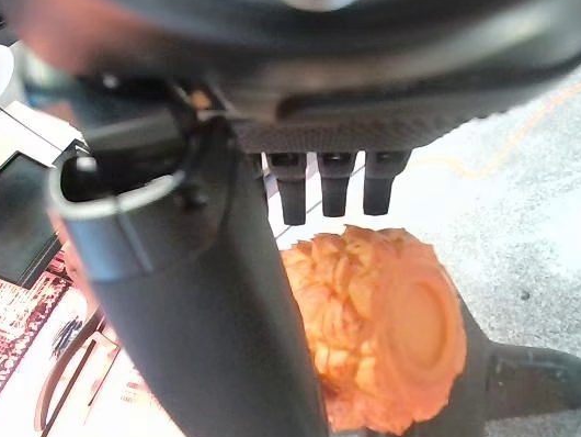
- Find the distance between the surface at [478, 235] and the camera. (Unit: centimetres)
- Around 55.9cm.
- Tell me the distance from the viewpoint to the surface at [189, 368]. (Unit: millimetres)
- 65mm, roughly.
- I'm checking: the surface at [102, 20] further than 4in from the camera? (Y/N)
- N
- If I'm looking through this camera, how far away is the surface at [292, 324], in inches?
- Looks like 3.1in.
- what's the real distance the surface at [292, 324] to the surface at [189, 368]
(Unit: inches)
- About 1.0in apart.
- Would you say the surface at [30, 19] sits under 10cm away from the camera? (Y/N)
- Y
